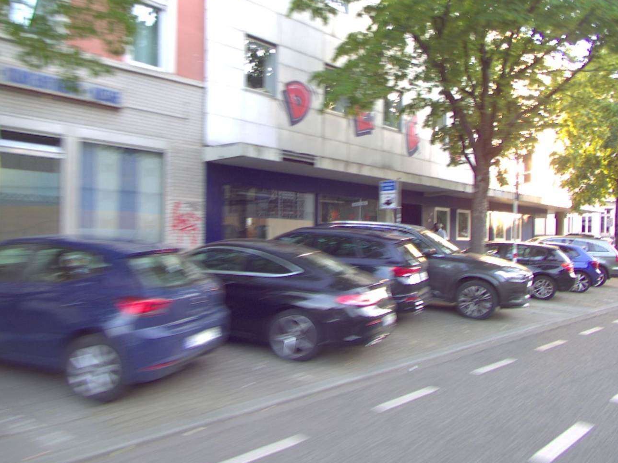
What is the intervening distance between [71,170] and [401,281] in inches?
271

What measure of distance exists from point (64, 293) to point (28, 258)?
68 centimetres

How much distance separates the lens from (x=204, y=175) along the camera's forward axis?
468 inches

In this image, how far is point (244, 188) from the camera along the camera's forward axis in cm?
1451

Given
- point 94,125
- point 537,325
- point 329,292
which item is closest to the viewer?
point 329,292

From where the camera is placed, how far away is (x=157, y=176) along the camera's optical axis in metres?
11.1

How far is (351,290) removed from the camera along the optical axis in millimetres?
5871

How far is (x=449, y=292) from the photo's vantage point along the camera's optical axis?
9.80 m

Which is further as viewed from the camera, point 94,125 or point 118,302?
point 94,125

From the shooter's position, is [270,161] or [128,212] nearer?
[128,212]

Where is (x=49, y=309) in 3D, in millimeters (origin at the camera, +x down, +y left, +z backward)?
(699, 2430, -4213)

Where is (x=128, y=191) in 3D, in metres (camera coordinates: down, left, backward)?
(-0.89, 4.15, -10.59)

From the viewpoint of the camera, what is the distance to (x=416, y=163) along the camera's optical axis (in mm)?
18673

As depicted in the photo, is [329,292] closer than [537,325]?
Yes

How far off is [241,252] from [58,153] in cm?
533

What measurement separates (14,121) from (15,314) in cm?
591

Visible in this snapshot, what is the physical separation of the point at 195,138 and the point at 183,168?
822mm

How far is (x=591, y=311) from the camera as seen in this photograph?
1147 centimetres

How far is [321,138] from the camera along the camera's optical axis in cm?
1486

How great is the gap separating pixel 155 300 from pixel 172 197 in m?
7.39

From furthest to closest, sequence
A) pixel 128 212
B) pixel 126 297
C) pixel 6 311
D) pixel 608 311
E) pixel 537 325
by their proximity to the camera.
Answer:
pixel 608 311 > pixel 128 212 > pixel 537 325 > pixel 6 311 > pixel 126 297

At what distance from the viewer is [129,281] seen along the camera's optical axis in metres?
4.19

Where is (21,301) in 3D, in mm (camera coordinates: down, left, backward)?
(651, 2784, -4327)
